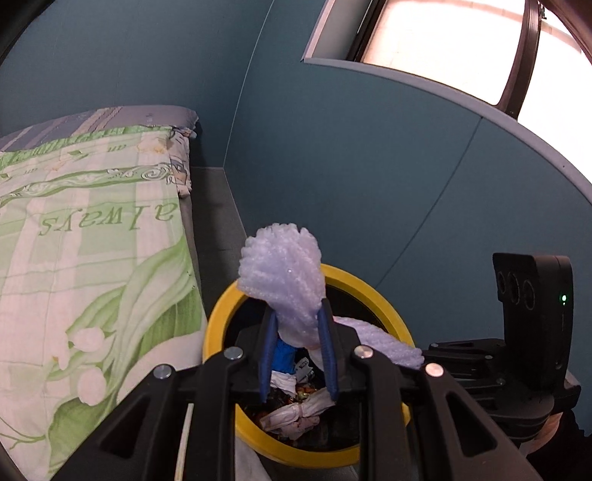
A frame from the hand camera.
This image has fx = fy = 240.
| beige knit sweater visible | nope |
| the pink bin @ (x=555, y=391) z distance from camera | not in frame |
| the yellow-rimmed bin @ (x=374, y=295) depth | 33.4 centimetres |
